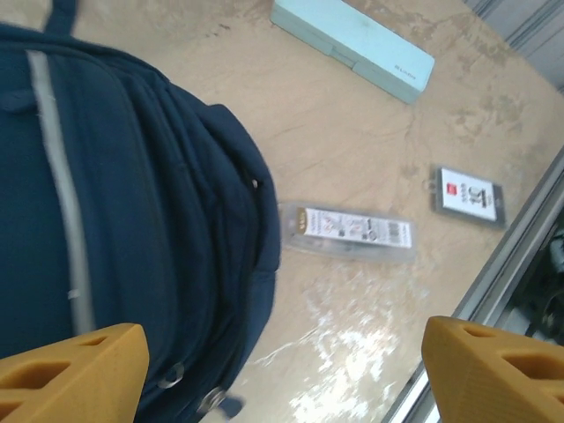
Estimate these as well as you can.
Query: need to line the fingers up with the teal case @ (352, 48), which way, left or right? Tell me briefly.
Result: Right.
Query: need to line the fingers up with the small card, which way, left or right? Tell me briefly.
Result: Right.
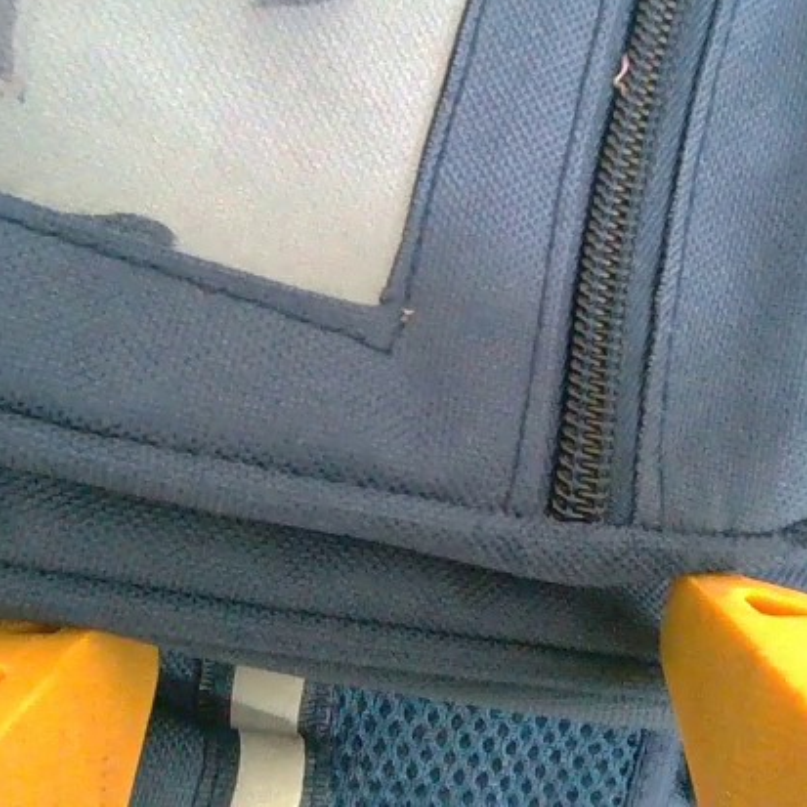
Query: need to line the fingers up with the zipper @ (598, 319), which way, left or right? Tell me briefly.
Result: Right.
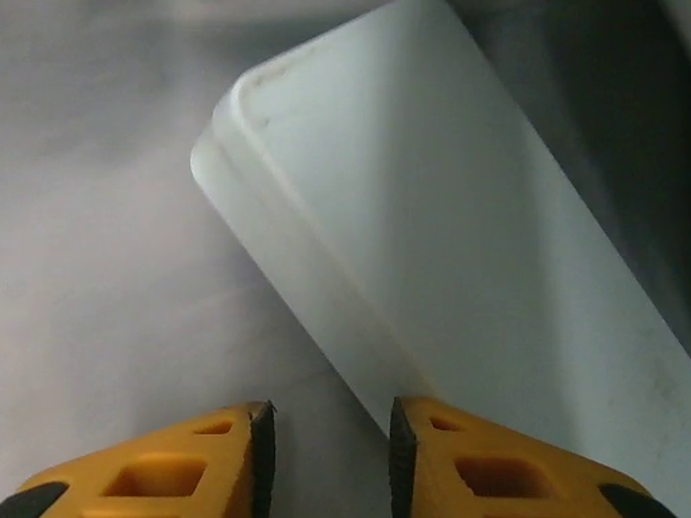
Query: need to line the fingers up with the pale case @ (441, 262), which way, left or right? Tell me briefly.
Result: Right.
